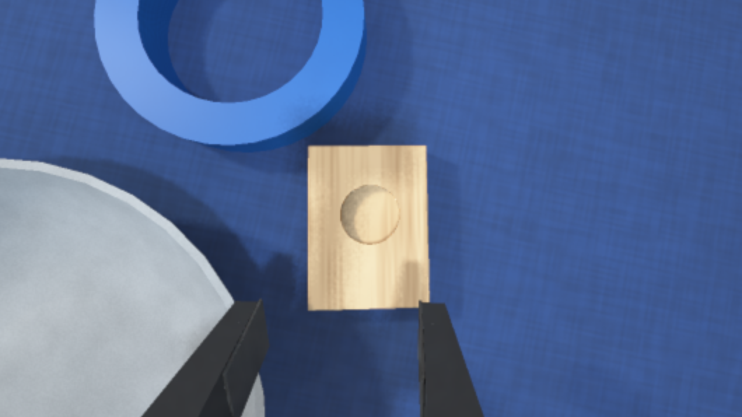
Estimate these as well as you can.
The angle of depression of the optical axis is 88°.
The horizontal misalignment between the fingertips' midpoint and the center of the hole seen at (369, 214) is 3.1 cm.
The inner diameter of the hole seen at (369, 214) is 2.5 cm.
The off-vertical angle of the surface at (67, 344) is 90°.
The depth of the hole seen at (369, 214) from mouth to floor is 0.6 cm.
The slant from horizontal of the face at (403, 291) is 0°.
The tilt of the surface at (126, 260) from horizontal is 32°.
